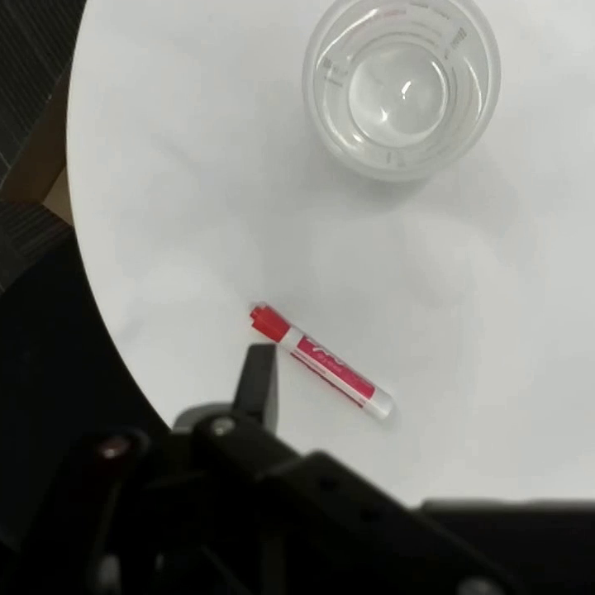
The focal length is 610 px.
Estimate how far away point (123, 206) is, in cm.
43.1
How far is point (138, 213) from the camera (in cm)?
43.1
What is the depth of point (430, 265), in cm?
41.7
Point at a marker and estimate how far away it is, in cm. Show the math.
Position in the image: (373, 399)
Edge pixels: (252, 311), (390, 412)
Size in the image = √((390 − 252)² + (412 − 311)²) = 171 px
Physical size ≈ 12.2 cm
Distance = focal length × physical size ÷ size in the image = 610 × 12.2 ÷ 171 = 43.5 cm
